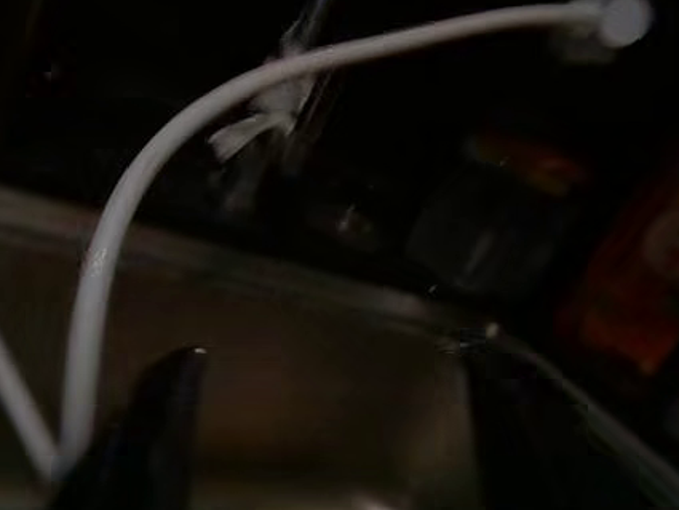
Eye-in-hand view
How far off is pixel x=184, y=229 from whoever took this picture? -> 41.9 cm
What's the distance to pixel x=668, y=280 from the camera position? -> 54.8 cm
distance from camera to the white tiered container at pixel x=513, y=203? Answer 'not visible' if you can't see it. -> not visible
